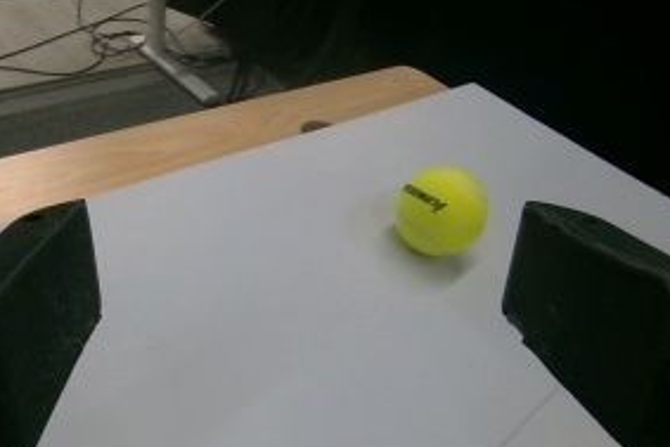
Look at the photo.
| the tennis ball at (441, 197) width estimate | 6cm |
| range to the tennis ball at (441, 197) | 36cm |
